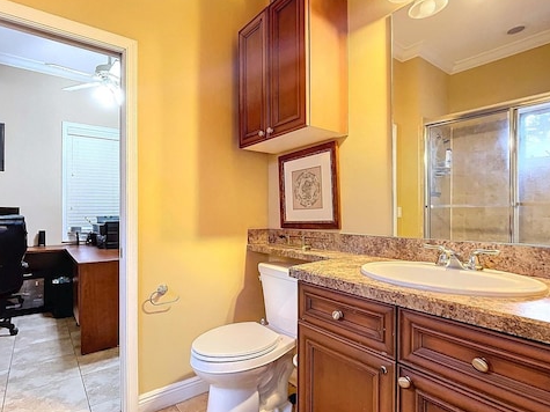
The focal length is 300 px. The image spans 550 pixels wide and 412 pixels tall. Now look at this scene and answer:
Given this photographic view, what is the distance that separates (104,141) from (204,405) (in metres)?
3.37

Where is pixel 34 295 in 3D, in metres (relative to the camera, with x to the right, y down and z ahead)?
(-2.61, 0.97, 3.12)

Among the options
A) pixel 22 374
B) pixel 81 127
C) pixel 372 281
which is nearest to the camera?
pixel 372 281

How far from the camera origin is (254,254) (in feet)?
7.08

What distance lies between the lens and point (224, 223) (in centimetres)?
200

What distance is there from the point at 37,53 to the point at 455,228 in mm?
4027

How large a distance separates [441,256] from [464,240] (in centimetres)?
16

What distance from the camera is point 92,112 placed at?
3.69m

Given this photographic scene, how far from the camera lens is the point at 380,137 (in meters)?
1.62

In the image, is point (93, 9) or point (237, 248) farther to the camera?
point (237, 248)

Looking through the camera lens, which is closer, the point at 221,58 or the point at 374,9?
the point at 374,9

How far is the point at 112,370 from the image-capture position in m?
2.07

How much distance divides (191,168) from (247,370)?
1.16 metres

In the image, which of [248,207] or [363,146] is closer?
[363,146]

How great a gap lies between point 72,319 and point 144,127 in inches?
99.8

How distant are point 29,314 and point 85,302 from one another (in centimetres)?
148

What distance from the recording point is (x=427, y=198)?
4.70 ft

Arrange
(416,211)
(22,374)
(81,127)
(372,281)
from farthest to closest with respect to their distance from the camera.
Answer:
(81,127) → (22,374) → (416,211) → (372,281)

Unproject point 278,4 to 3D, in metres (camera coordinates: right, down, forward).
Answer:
(0.01, -1.11, 1.67)

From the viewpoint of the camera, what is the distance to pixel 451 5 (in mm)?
1370

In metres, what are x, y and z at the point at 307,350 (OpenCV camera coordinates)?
(0.12, 0.57, 1.21)

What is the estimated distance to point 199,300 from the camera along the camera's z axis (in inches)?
74.3

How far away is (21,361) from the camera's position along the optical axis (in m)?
2.14
